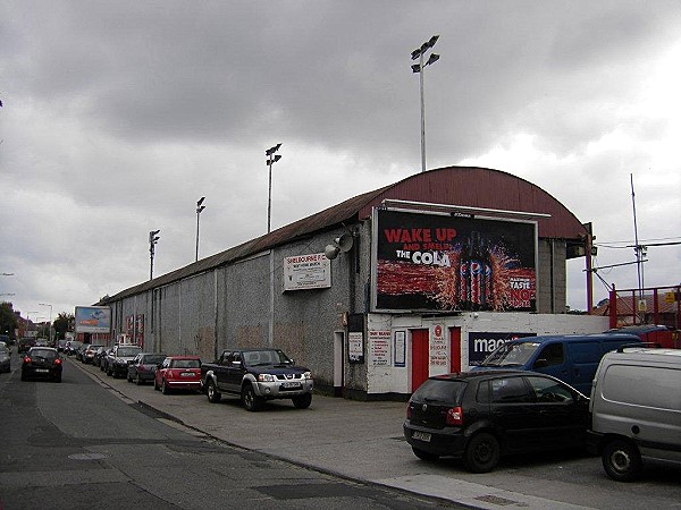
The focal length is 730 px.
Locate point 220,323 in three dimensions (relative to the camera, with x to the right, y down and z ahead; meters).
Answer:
(-6.63, 3.80, 40.44)

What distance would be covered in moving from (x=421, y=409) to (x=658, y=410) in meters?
3.58

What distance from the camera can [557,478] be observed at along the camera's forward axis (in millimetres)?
10414

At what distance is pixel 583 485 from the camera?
987 cm

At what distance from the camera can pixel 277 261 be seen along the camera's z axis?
32.1 m

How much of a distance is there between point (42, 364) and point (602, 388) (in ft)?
92.4

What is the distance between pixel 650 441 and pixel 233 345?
98.9 feet

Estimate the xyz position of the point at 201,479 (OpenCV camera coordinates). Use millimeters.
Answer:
(-1915, 3103, 10062)

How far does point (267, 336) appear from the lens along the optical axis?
108 feet

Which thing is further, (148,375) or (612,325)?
(148,375)

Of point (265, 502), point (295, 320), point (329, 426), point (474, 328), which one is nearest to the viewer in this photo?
point (265, 502)

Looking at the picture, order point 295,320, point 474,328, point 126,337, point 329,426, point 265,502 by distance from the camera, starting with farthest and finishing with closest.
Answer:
point 126,337 > point 295,320 > point 474,328 > point 329,426 > point 265,502

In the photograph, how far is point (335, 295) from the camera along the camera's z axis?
26219mm

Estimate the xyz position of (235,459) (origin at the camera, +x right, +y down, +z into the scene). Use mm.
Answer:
(-1777, 3468, 12367)

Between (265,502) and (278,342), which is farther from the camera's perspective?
(278,342)

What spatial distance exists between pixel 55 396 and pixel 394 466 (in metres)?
17.0

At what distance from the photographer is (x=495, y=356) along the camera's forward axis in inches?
612

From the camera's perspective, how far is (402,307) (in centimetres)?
2422

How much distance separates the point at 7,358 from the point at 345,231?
24.9 m

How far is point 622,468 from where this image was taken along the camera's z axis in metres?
9.90

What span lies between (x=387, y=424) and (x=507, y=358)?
3.72 meters

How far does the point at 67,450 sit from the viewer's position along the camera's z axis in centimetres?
1262

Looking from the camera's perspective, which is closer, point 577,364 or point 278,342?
point 577,364
